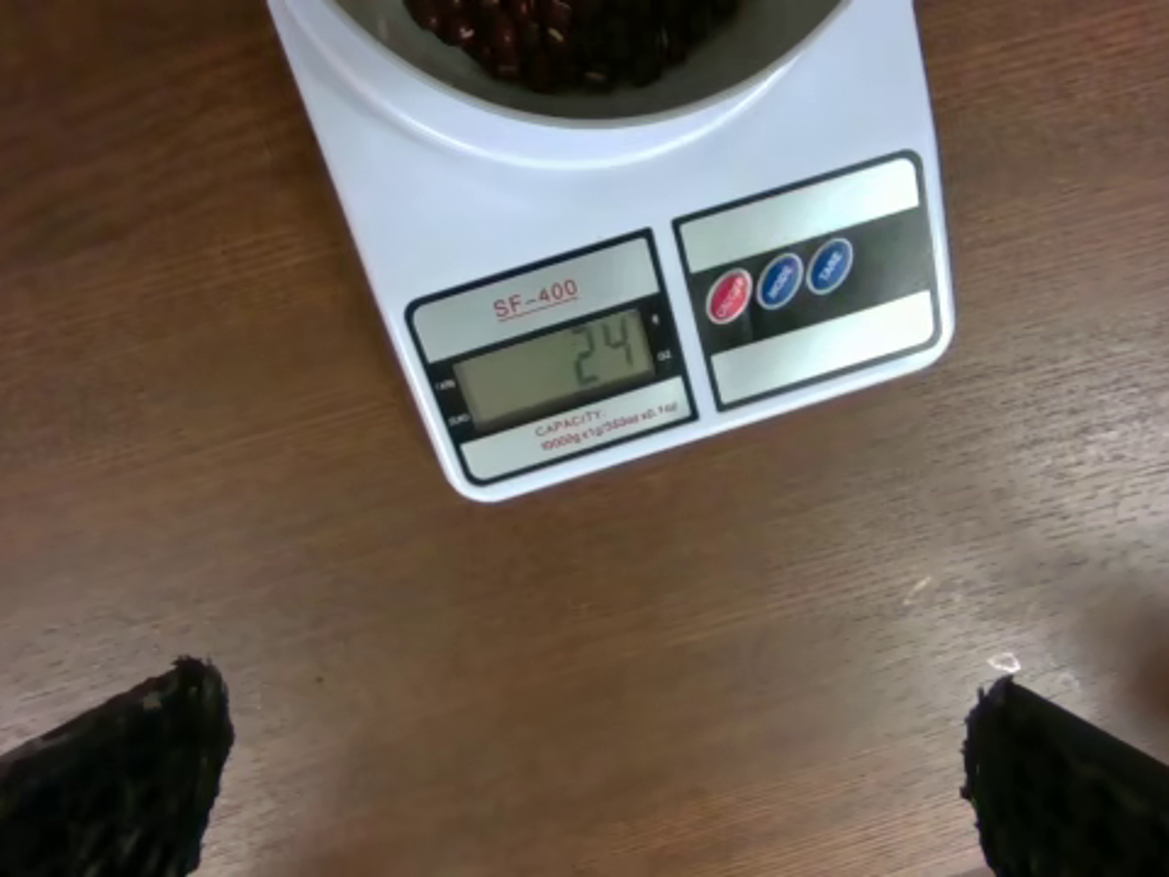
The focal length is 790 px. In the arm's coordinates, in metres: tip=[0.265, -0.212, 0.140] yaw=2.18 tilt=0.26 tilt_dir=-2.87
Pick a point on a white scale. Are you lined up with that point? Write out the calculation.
White scale: pixel (668, 278)
Spot straight below the gripper: (568, 460)
Gap right in the picture ≈ 0.026 m
Gap up in the picture ≈ 0.051 m
Picture right, in the arm's axes = (cos(yaw), sin(yaw)) = (cos(2.18), sin(2.18)) = (-0.572, 0.820)
Picture up, in the arm's axes = (-sin(yaw), cos(yaw)) = (-0.820, -0.572)
Move = gap right · picture right + gap up · picture up = 0.026 · (-0.572, 0.820) + 0.051 · (-0.820, -0.572) = (-0.057, -0.008) m
New position = tip + move = (0.265, -0.212) + (-0.057, -0.008) = (0.208, -0.220) m
Distance to move = √((-0.057)² + (-0.008)²) = 0.058 m
Lined up (within 0.02 m)? 0.058 ≥ 0.02, so no
